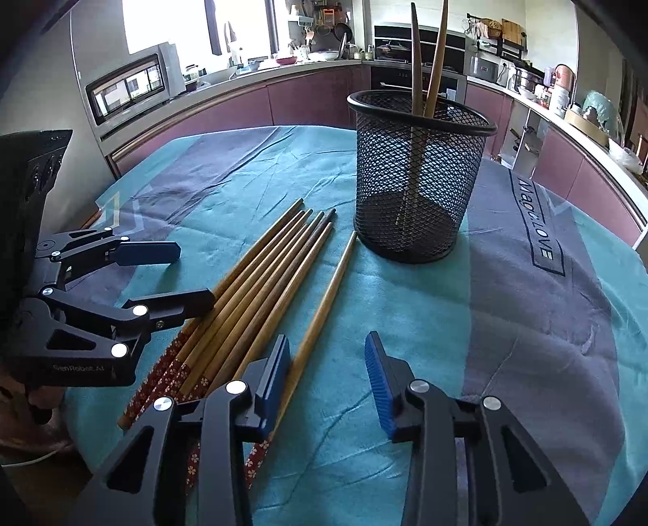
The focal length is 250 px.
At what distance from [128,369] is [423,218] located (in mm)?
170

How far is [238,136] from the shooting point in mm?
330

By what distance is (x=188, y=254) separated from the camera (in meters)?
0.183

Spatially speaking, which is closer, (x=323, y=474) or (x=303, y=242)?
(x=323, y=474)

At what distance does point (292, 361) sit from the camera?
0.408 feet

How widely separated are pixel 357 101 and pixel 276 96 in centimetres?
110.9

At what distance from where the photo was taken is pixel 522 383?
10.1 centimetres

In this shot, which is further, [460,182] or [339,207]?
[339,207]

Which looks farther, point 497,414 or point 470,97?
point 470,97

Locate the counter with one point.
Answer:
[572, 124]

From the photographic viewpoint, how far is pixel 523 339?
118 mm

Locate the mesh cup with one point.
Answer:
(417,182)

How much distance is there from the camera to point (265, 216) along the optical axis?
0.672 ft

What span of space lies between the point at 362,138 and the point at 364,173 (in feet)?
0.074

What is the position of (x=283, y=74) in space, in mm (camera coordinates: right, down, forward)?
(-197, -966, 856)

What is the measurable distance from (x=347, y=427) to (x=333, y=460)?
0.060 feet

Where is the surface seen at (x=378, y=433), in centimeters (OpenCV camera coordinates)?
(2.5, 7.2, 10.0)

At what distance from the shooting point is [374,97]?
134 millimetres

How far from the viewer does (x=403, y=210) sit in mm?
137
